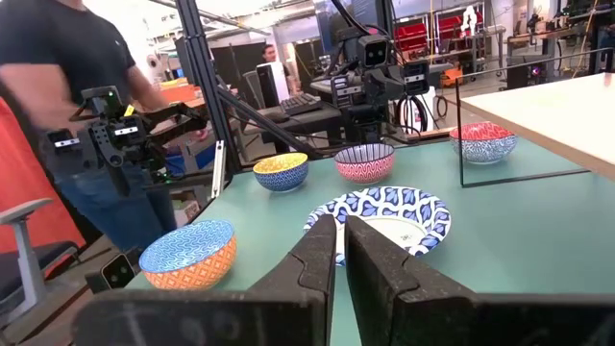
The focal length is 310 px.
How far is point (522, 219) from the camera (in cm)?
37.8
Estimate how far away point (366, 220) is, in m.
0.44
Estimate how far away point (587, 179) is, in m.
0.44
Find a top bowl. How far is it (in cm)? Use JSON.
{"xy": [281, 172], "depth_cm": 60.4}
